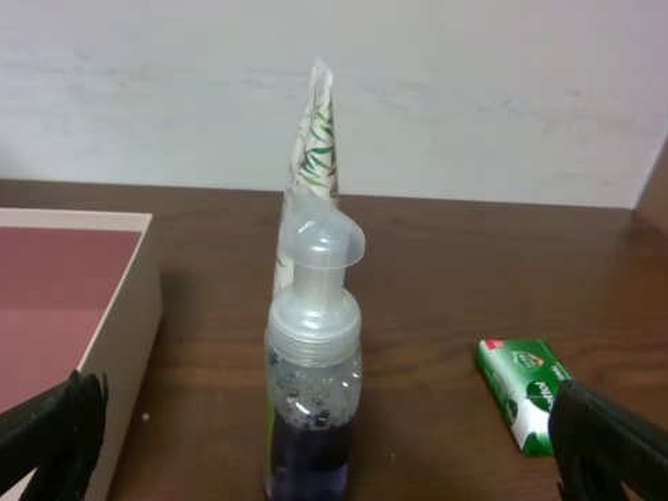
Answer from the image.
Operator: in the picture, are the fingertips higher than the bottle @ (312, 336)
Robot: no
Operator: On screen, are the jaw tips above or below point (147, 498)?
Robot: above
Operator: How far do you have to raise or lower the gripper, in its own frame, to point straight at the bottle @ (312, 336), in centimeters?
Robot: down 3.7
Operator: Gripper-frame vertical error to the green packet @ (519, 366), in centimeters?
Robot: down 13.9
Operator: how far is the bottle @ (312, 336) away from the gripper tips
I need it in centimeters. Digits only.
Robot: 8.9
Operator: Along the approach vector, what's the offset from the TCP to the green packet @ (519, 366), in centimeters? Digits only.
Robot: 18.6
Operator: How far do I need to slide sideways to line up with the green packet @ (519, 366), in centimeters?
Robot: right 13.7
